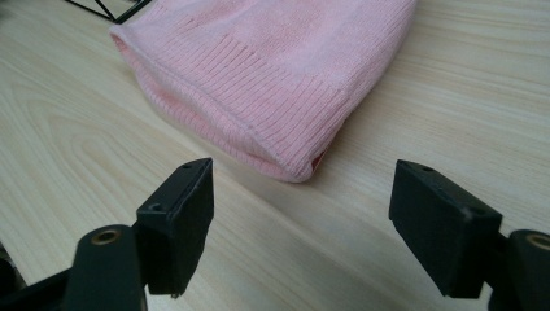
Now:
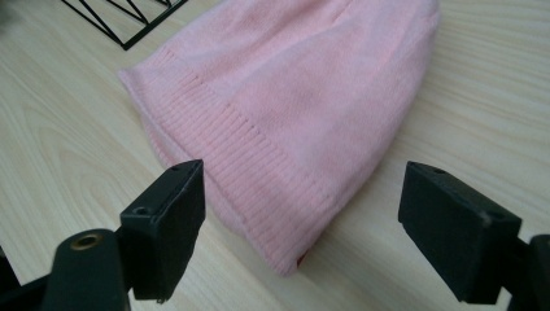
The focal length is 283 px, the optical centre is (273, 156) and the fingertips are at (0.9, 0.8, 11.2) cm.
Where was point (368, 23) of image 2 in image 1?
out of view
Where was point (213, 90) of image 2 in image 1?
[209, 29]
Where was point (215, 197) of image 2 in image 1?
[218, 113]
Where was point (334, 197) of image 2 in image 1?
[345, 90]
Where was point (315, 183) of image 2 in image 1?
[324, 82]
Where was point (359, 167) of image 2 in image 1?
[369, 60]
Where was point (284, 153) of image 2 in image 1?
[287, 71]
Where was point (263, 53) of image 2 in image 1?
out of view
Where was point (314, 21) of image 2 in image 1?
out of view
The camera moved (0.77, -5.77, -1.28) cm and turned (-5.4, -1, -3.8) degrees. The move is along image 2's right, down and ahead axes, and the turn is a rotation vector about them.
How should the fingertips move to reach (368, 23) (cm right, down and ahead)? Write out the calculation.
Same point in image 1: out of view, so can't triangulate
Estimated depth ≈ 18.2 cm
Right of the camera = (x - centre x) * depth / focal length = (368 - 273) * 18.2 / 283 = 6.1 cm
Down from the camera = (y - centre y) * depth / focal length = (23 - 156) * 18.2 / 283 = -8.6 cm
From the fingertips = (right, down, depth) - fingertips = (6.1, -8.6, 18.2) - (0.9, 0.8, 11.2) = (5.2, -9.4, 7.0) cm
Between the fingers? no
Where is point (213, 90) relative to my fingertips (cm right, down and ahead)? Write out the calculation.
Same point in image 1: (209, 29)
Lens distortion: small
Corrected for the turn = (209, 29) rotated by (5.4, 1, 3.8) degrees = (221, -8)
Shift in y = -8 - 90 = -98 px
Pixels from centre = -8 - 156 = -164 px
Depth = (focal length * move down - pixels from centre * move ahead) / shift = (283 * (-5.77) - (-164) * (-1.28)) / (-98) = (-1632.91 - 209.92) / (-98) = -1842.83 / (-98) = 18.8 cm
Right of the camera = (x - centre x) * depth / focal length = (213 - 273) * 18.8 / 283 = -4.0 cm
Down from the camera = (y - centre y) * depth / focal length = (90 - 156) * 18.8 / 283 = -4.4 cm
From the fingertips = (right, down, depth) - fingertips = (-4.0, -4.4, 18.8) - (0.9, 0.8, 11.2) = (-4.9, -5.2, 7.6) cm
Between the fingers? no
